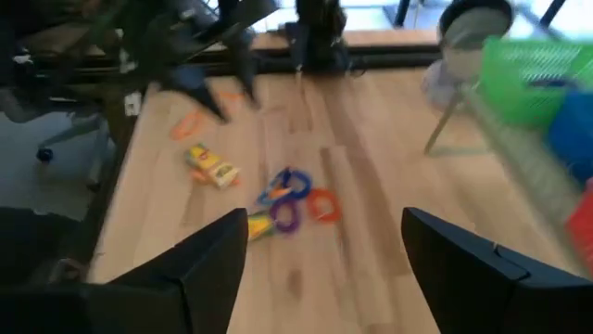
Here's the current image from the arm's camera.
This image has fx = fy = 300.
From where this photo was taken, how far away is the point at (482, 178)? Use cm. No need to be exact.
~49 cm.
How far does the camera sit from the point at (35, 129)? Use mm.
~1615 mm.
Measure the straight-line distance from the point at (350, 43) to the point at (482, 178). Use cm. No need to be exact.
~43 cm.
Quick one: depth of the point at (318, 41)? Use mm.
~616 mm.
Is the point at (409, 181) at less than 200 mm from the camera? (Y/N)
N.
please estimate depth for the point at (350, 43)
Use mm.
~719 mm.
